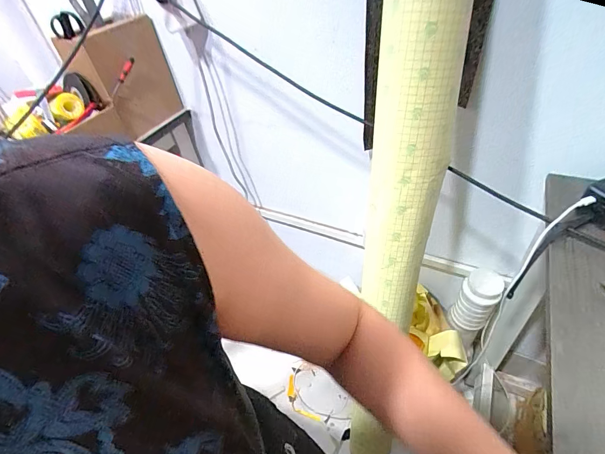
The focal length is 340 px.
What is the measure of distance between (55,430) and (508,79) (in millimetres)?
665

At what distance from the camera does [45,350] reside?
0.136m

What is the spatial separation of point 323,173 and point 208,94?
0.351 meters

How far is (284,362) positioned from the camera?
1.122m

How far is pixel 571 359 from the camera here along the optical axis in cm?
36.7

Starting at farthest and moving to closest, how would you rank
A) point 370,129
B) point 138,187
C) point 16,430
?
point 370,129 > point 138,187 > point 16,430

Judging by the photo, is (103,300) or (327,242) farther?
(327,242)

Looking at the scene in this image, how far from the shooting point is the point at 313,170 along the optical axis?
90.3 cm

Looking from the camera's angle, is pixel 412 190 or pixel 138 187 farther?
pixel 412 190

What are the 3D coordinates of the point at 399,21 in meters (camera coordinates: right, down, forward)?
(0.112, -0.236, 0.393)

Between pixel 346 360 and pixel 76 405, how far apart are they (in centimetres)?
22.9

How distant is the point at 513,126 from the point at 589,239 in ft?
0.729

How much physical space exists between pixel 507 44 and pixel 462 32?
6.35 inches

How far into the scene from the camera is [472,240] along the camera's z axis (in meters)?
0.772

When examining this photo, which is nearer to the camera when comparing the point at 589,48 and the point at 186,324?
the point at 186,324

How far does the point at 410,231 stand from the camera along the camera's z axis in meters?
0.533

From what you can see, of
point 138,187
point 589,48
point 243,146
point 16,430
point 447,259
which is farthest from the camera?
point 243,146

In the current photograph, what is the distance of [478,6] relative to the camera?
492 millimetres

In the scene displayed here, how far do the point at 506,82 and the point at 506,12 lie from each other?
0.112 meters

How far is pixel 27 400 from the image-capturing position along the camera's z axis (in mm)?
131

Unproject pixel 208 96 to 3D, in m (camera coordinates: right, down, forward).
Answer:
(-0.236, -0.328, 0.863)

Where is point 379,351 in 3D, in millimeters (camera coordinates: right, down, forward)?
(70, 114, 313)

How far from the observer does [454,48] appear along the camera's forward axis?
414mm
